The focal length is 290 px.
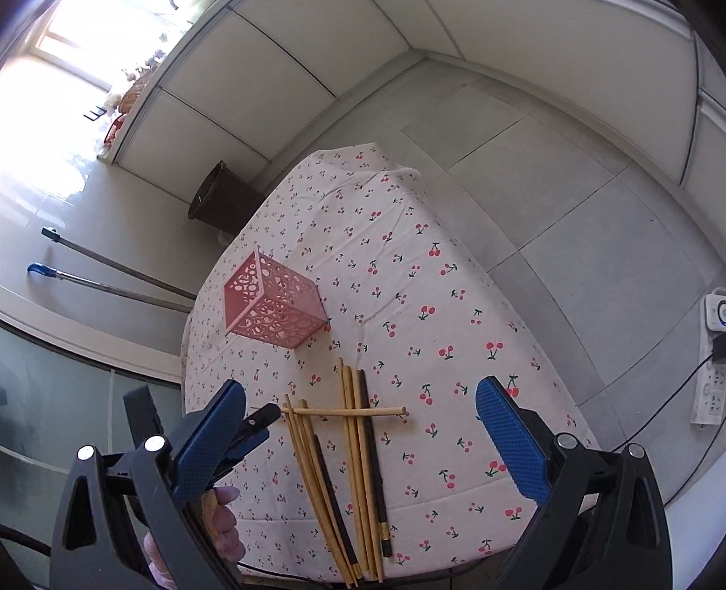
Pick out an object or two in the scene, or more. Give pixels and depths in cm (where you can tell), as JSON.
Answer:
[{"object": "chopsticks", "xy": [357, 466], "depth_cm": 24.4}, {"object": "power strip", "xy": [714, 391]}, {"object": "dark bin", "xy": [222, 200], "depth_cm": 92.4}, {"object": "grey tiled floor", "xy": [553, 204], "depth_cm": 45.9}, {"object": "holder", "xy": [268, 302], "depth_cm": 28.0}]

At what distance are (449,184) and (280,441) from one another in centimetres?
62.9

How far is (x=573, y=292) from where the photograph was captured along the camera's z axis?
15.58 inches

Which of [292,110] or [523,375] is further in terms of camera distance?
[292,110]

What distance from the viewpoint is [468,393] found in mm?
215

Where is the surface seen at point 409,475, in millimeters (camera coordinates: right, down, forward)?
(41, 159, 217)

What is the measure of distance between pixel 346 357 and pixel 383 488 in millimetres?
144

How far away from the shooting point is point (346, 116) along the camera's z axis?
1067 mm

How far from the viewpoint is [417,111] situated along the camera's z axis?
0.81 metres

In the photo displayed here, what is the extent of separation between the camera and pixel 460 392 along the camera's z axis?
0.22 metres

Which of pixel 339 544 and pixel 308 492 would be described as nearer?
pixel 339 544

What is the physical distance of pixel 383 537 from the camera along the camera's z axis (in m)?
0.20

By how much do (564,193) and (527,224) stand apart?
0.11 m

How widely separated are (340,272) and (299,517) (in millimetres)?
311

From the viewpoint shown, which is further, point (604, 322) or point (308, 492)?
point (604, 322)

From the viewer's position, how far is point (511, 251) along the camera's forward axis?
49.3cm

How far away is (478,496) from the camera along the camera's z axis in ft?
0.57

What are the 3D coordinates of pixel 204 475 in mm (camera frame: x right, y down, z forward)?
(-50, 57, 67)
